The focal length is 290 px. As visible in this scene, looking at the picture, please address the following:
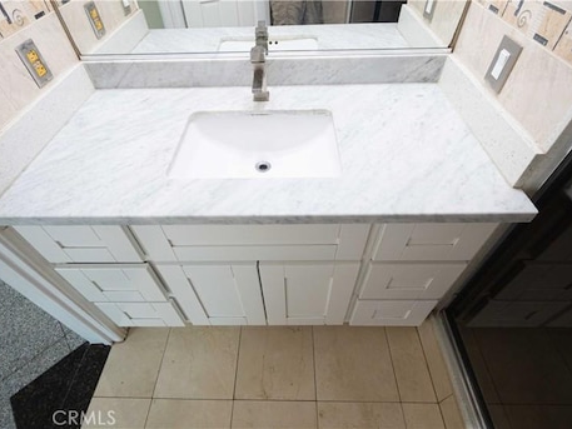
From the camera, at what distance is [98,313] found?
42.7 inches

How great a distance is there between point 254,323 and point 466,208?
856 mm

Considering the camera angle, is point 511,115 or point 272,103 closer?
point 511,115

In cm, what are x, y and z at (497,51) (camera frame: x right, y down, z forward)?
(54, -41, 74)

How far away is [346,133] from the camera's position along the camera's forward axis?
33.2 inches

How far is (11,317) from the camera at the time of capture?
52.7 inches

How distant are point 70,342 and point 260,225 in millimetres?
1194

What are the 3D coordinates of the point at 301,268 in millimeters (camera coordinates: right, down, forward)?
(43, 157, 843)

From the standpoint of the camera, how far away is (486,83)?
79cm

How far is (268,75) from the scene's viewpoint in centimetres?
100

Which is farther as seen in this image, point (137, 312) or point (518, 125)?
point (137, 312)

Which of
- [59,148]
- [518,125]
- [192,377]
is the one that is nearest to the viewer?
[518,125]

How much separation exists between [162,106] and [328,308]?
0.91 metres

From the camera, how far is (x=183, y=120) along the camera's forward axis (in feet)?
2.97

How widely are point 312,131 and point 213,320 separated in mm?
813

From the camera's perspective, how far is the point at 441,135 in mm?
813

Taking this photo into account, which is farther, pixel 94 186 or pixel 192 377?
pixel 192 377

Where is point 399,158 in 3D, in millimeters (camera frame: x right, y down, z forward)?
(295, -147, 754)

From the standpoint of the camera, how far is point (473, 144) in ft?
2.56

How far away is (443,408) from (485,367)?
224 mm

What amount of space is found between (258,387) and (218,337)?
27cm

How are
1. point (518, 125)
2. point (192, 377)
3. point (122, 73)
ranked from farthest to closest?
point (192, 377)
point (122, 73)
point (518, 125)

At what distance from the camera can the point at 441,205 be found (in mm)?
639
